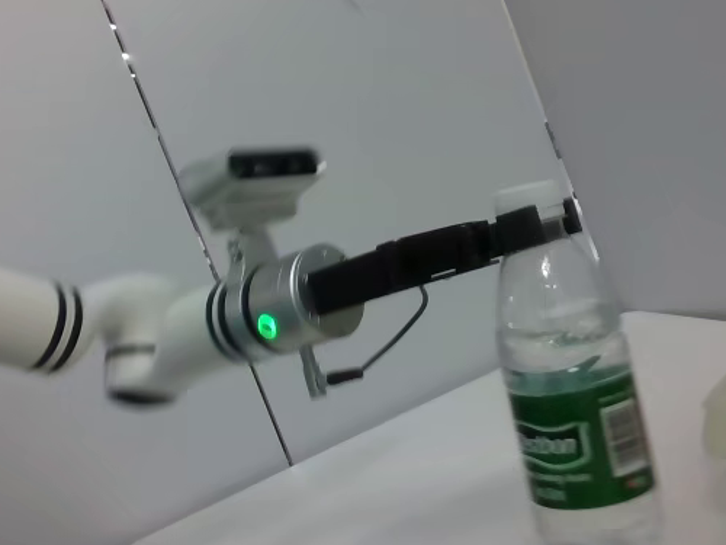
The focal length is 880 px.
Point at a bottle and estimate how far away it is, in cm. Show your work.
Pixel: (564, 350)
Endpoints: (510, 395), (631, 369)
Apparent size = sqrt((631 - 510)^2 + (395 - 369)^2) = 124 px
Physical size: about 6.2 cm
Distance = focal length * physical size / apparent size = 880 * 6.2 / 124 = 44.0 cm
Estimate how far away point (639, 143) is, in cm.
83.2
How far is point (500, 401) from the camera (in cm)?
83.7
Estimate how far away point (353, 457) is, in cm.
84.2
